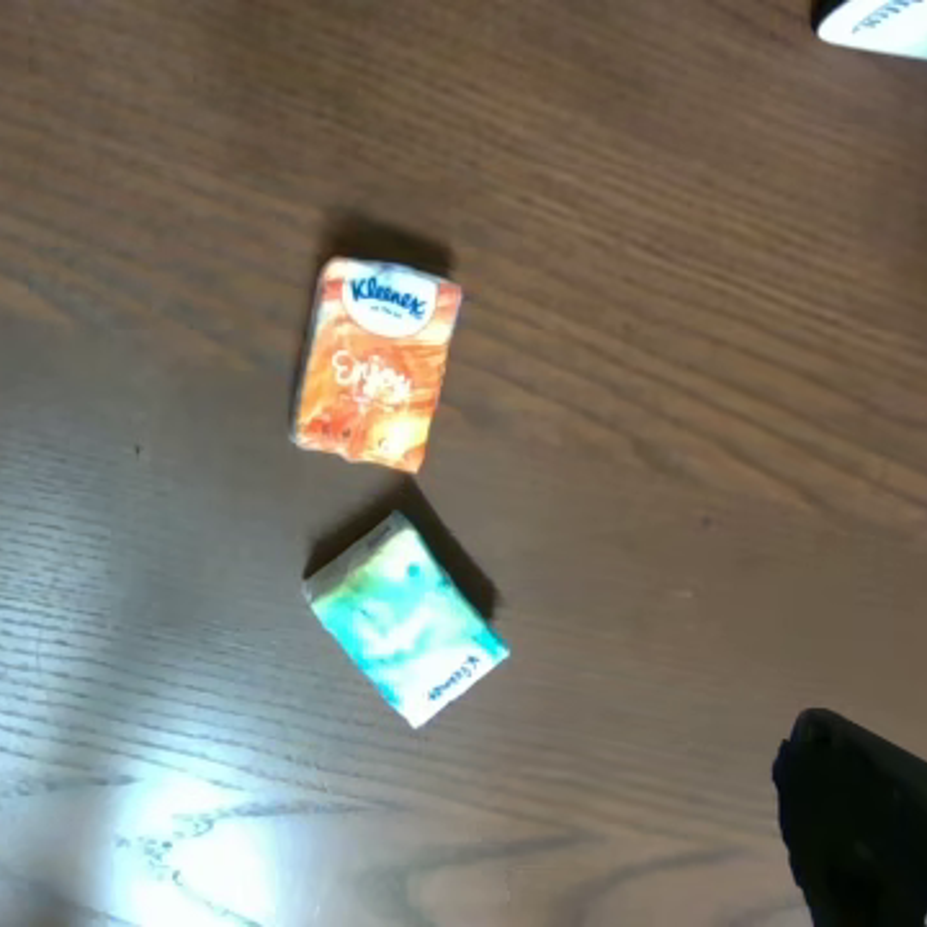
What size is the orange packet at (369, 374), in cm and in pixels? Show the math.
Actual size ≈ 7.4 cm
Opposite edges: (351, 460), (394, 266)
Apparent size = sqrt((394 - 351)^2 + (460 - 266)^2) = 199 px
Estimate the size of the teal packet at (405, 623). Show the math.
Actual size ≈ 7.5 cm
Opposite edges: (347, 548), (459, 693)
Apparent size = sqrt((459 - 347)^2 + (693 - 548)^2) = 183 px
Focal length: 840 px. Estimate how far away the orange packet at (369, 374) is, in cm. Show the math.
Depth = focal length * actual size / apparent size = 840 * 7.4 / 199 = 31.2 cm
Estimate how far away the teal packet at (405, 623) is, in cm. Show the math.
Depth = focal length * actual size / apparent size = 840 * 7.5 / 183 = 34.4 cm
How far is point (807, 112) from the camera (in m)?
0.36
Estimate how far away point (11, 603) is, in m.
0.33
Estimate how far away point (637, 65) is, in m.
0.34
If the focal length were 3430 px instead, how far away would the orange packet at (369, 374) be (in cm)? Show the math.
Depth = focal length * actual size / apparent size = 3430 * 7.4 / 199 = 127.5 cm
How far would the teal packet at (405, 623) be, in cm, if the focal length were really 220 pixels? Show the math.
Depth = focal length * actual size / apparent size = 220 * 7.5 / 183 = 9.0 cm
